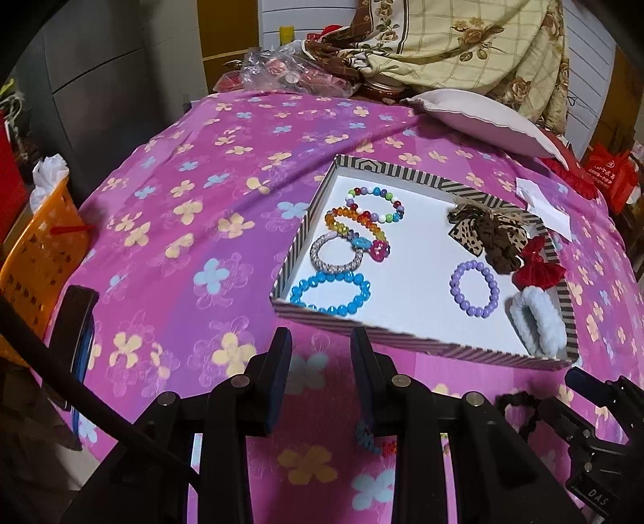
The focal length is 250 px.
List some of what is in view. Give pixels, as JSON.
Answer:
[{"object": "multicolour band", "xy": [372, 441]}, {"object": "dark scrunchie", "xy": [519, 407]}]

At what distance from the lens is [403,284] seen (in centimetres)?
23.7

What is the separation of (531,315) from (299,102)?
26.95 inches

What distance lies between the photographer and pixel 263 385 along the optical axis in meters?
0.076

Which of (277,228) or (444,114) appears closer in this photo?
(277,228)

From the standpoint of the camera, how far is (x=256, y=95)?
0.581 m

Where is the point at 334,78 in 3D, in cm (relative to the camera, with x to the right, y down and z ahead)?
(4.0, -63.5, 64.1)

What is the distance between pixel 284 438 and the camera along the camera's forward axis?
0.157 metres

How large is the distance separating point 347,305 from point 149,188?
384mm

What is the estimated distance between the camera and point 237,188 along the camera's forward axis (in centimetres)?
29.9

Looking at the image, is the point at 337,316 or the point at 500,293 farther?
the point at 500,293

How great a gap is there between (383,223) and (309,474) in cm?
26.7

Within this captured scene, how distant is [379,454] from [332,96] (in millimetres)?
845

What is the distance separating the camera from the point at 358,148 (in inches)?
15.19

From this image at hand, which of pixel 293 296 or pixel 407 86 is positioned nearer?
pixel 293 296

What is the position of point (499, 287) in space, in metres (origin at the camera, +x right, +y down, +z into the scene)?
(0.208, 0.020, 0.236)

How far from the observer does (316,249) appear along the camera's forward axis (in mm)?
247

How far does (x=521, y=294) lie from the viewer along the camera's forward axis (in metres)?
0.196
